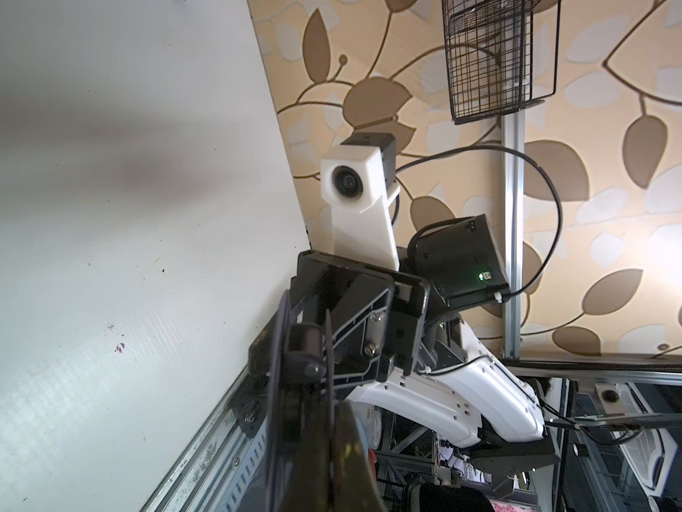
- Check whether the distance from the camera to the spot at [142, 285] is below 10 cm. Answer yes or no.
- No
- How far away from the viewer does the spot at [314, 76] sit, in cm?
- I'd estimate 57.9 cm.
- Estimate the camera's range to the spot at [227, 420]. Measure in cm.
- It's 37.0 cm away.
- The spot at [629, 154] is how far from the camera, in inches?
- 19.1 in.
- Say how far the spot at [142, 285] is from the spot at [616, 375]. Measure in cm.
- Around 86.3 cm.
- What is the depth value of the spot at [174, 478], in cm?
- Looks like 29.7 cm.
